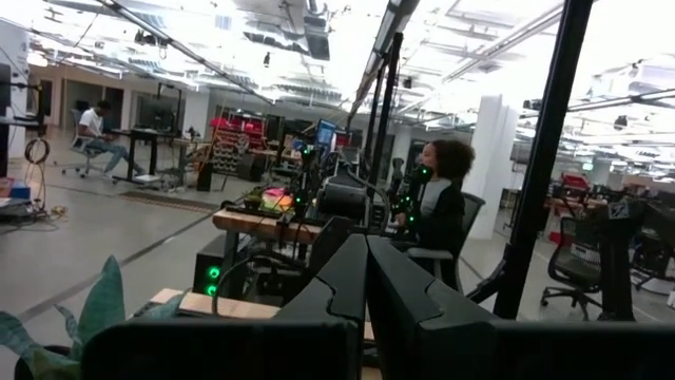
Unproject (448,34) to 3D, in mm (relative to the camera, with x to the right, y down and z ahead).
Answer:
(1422, -2064, 4426)

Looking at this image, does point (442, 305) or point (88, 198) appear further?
point (88, 198)

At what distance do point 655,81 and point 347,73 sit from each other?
372.5cm

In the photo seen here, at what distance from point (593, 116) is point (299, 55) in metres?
4.082

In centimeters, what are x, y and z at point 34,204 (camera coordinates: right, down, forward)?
(-307.4, 11.6, 340.0)

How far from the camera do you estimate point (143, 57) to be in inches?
197.65

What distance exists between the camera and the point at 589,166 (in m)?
4.530

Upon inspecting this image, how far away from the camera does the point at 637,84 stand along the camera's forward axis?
13.048 feet

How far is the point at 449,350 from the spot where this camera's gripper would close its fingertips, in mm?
62

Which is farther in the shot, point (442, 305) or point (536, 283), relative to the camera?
point (536, 283)

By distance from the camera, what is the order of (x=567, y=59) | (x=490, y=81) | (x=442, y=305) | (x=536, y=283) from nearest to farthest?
(x=442, y=305), (x=567, y=59), (x=536, y=283), (x=490, y=81)

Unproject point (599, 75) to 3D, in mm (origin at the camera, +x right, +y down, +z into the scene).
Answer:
(3273, -1475, 4252)

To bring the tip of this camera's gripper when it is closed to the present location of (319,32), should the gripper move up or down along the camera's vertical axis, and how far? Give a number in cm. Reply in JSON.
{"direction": "up", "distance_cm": 208.4}

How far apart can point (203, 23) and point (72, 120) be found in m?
2.387

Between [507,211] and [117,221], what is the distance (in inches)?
202.28

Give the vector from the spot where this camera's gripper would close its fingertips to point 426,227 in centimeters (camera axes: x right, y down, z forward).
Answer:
(52.3, 19.4, 198.8)

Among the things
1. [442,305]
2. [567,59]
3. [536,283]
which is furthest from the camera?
[536,283]

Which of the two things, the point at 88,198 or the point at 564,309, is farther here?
the point at 88,198

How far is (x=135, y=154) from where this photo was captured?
519.7cm

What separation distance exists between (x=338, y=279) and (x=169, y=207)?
4.897 metres

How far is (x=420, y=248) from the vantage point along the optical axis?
2042mm

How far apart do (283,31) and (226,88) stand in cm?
126.7

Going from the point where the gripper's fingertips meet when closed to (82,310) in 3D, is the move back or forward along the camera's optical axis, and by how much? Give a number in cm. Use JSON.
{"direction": "forward", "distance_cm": 30.8}

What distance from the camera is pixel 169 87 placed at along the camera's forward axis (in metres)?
5.077

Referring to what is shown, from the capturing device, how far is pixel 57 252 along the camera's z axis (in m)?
2.759

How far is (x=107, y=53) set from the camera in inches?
192.18

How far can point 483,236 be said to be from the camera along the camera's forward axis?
16.227 feet
